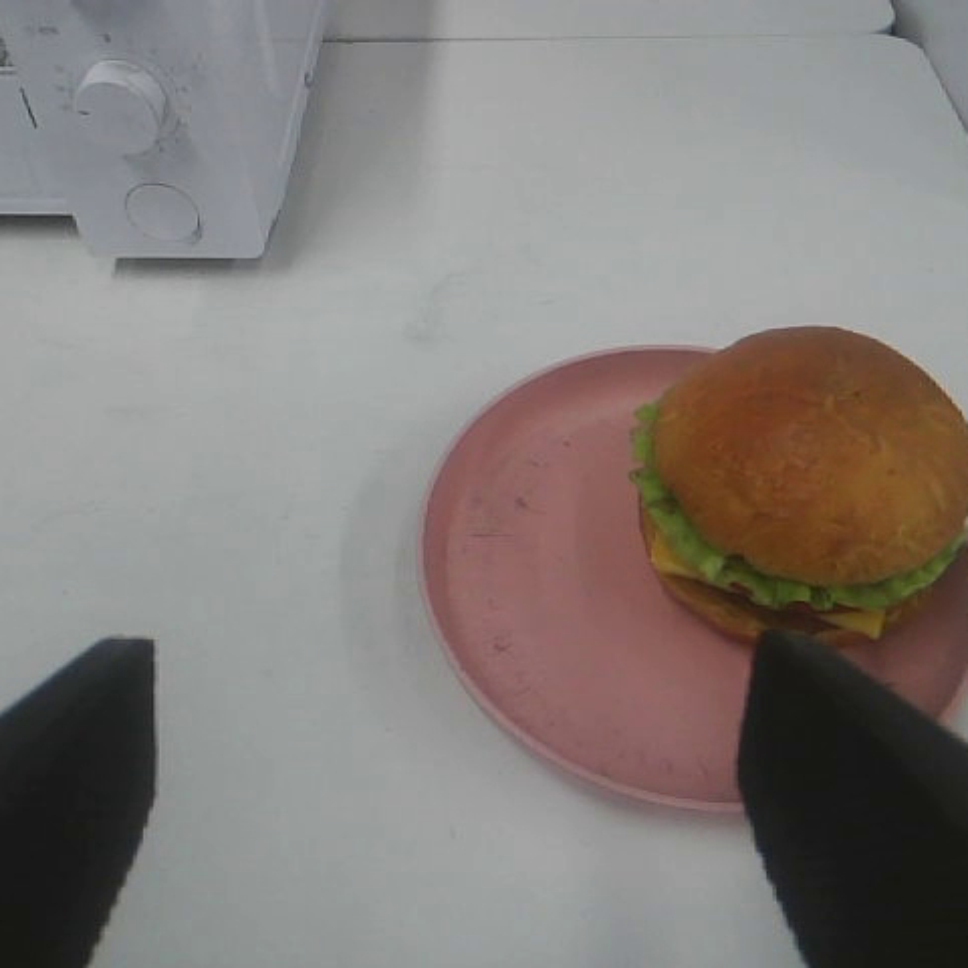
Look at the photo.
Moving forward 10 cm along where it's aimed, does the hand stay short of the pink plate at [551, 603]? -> Yes
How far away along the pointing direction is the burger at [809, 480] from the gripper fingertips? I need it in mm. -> Approximately 194 mm
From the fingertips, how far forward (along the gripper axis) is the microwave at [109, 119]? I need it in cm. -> Approximately 36.7 cm
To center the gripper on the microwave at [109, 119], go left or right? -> Left
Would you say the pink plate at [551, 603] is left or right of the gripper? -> Right
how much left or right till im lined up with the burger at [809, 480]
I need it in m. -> 0.119 m to the right
